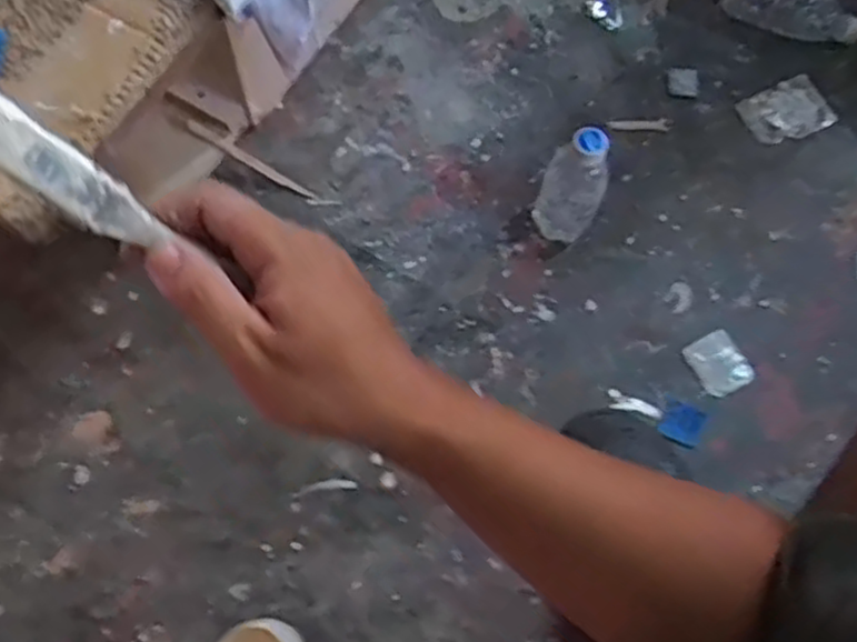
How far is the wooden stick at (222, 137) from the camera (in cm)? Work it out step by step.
Opposite edges: (177, 109), (314, 192)
Real size ≈ 17.3 cm
Apparent size = √((314 - 177)² + (192 - 109)²) = 160 px
Focal length ≈ 810 px
Distance from the camera = focal length · real size / apparent size = 810 · 17.3 / 160 = 87.6 cm
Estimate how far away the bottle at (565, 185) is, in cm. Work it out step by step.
Opposite edges: (595, 126), (554, 241)
Real size ≈ 12.0 cm
Apparent size = √((595 - 554)² + (241 - 126)²) = 122 px
Distance from the camera = focal length · real size / apparent size = 810 · 12.0 / 122 = 79.7 cm
